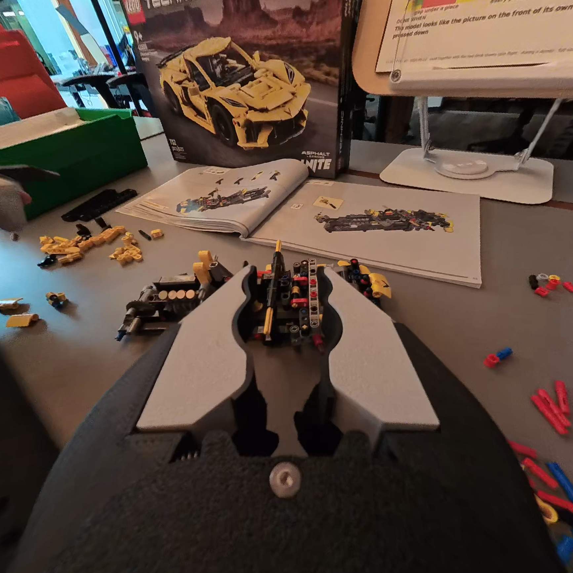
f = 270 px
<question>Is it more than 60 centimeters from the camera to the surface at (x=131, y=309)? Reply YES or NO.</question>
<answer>NO.</answer>
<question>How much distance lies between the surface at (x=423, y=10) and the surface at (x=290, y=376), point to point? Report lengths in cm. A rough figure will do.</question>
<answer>43</answer>
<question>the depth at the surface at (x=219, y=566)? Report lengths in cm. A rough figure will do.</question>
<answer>4</answer>
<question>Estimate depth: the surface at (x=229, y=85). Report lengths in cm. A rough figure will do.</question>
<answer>45</answer>
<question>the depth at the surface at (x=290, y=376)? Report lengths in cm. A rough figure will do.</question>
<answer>20</answer>
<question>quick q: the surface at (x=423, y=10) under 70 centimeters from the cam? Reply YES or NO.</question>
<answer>YES.</answer>
